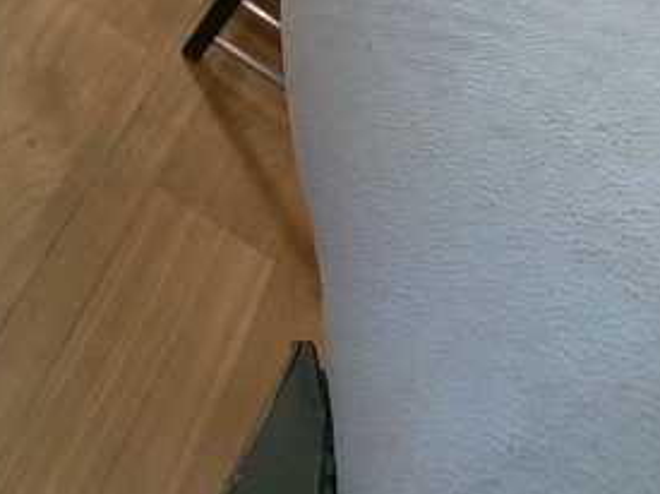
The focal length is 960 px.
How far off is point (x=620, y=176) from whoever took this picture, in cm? Roughly 7.2 centimeters.
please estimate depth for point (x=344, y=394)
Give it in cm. Roughly 7.7 centimeters.
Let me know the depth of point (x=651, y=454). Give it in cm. Roughly 6.4 centimeters.
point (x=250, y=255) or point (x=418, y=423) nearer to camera Point (x=418, y=423).
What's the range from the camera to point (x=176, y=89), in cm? Roughly 71.8 centimeters.
